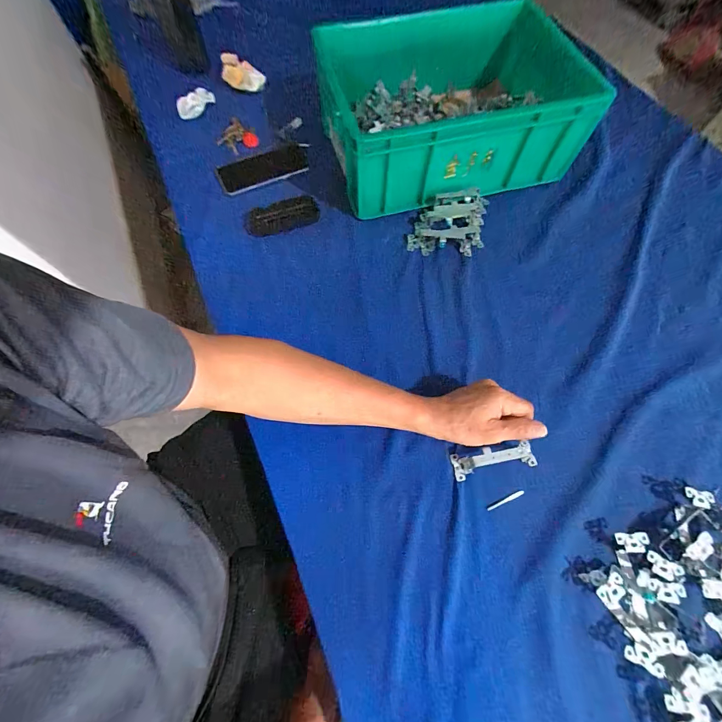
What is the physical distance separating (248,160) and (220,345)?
1.678ft

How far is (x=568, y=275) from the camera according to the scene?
0.541m

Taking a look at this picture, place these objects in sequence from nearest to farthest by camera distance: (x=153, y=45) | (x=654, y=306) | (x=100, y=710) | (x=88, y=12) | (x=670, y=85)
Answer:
(x=100, y=710), (x=654, y=306), (x=153, y=45), (x=88, y=12), (x=670, y=85)

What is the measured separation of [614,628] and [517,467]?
180mm

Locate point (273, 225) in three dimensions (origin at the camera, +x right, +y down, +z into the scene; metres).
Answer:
(-0.152, -0.235, 0.594)

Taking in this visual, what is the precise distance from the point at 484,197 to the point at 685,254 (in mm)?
342

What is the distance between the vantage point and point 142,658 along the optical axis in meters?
0.232

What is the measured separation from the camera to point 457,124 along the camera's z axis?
1.524ft

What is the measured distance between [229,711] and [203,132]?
94.9 cm

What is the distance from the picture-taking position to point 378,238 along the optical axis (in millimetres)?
583

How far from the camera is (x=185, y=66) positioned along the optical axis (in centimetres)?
75.5

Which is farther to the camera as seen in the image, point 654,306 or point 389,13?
point 389,13

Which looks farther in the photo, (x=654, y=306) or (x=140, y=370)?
(x=654, y=306)

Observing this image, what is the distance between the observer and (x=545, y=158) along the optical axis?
57.2cm

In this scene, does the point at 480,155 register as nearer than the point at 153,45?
Yes

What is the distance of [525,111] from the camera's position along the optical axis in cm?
47.3

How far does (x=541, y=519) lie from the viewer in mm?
408

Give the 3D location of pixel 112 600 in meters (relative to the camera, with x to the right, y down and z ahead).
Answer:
(-0.148, 0.142, 0.202)

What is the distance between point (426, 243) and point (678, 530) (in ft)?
1.632

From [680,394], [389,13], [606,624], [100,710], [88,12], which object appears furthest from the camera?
[88,12]

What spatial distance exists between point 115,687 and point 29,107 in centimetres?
122.3

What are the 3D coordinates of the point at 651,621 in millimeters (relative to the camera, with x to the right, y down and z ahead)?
(311, 279, 364)

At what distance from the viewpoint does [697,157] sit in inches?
25.69
